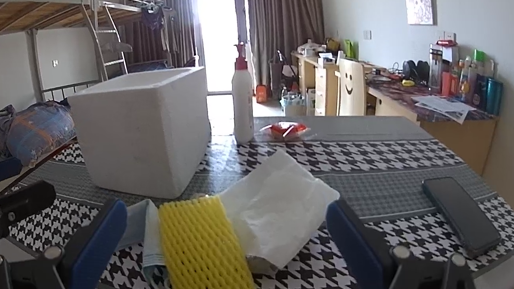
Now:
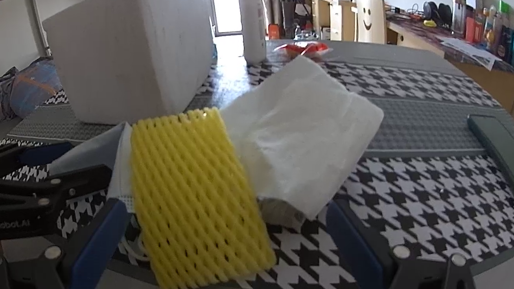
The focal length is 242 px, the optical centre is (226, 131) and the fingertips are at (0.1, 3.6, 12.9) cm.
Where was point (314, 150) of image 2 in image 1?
[284, 225]
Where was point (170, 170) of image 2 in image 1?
[189, 238]
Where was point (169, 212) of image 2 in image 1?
[189, 264]
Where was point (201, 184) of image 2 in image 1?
[210, 247]
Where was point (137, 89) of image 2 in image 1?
[152, 169]
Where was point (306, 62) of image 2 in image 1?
[284, 155]
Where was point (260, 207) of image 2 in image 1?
[248, 262]
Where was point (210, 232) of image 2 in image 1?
[216, 276]
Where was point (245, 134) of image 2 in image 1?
[238, 213]
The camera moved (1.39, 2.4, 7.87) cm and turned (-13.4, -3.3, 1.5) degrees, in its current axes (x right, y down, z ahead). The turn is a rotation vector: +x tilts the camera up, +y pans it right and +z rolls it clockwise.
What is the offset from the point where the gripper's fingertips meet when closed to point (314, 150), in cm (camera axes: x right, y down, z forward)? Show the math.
In image 1: (284, 225)
Lens distortion: too large to triangulate
Estimated depth ~ 14.3 cm
Right of the camera ~ 5.5 cm
Down from the camera ~ 1.2 cm
From the fingertips = (right, down, depth) - fingertips = (5.5, 1.2, 14.3) - (0.1, 3.6, 12.9) = (5.4, -2.4, 1.4) cm
Would closing now pinch that exact spot? no
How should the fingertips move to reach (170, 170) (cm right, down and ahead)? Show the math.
In image 1: (189, 238)
Lens distortion: small
Without the rotation = (189, 238) rotated by (13.4, 3.3, -1.5) degrees = (207, 176)
Parallax in x = 207 - 170 = 37 px
Pixels from centre = 207 - 226 = -19 px
Depth = (focal length * move right - pixels from centre * move ahead) / parallax = (242 * 1.39 - (-19) * 7.87) / 37 = (336.38 - (-149.53)) / 37 = 485.91 / 37 = 13.1 cm
Right of the camera = (x - centre x) * depth / focal length = (170 - 226) * 13.1 / 242 = -3.0 cm
Down from the camera = (y - centre y) * depth / focal length = (170 - 131) * 13.1 / 242 = 2.1 cm
From the fingertips = (right, down, depth) - fingertips = (-3.0, 2.1, 13.1) - (0.1, 3.6, 12.9) = (-3.1, -1.5, 0.2) cm
Would closing now pinch that exact spot? maybe
